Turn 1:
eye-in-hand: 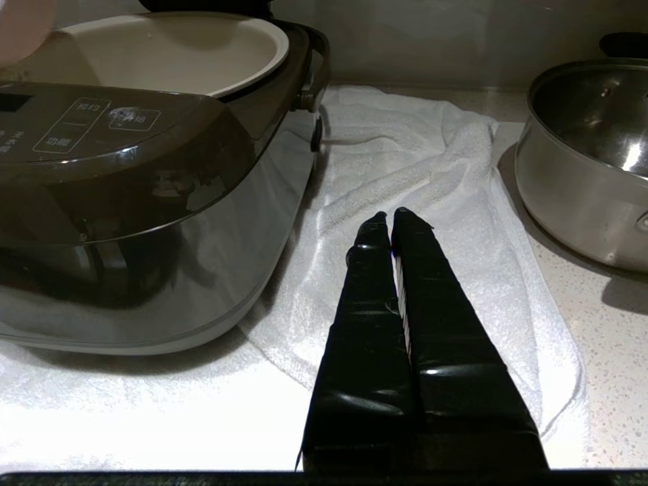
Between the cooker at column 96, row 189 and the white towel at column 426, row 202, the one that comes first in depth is the cooker.
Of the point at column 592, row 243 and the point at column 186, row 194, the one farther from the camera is the point at column 592, row 243.
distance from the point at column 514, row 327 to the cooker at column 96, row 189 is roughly 309 mm
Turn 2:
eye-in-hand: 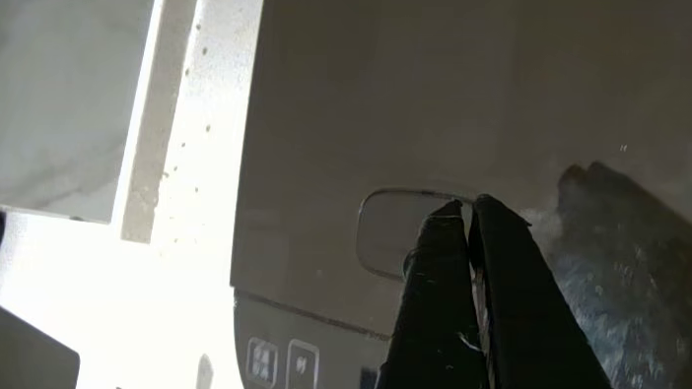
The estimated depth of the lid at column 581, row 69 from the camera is 184 mm.
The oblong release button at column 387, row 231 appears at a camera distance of 234 mm.
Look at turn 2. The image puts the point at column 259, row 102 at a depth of 304 mm.
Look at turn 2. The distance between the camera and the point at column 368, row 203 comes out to 243 mm.
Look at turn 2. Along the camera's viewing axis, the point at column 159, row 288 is 761 mm out.
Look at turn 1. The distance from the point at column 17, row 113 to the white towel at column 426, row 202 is 345 mm.
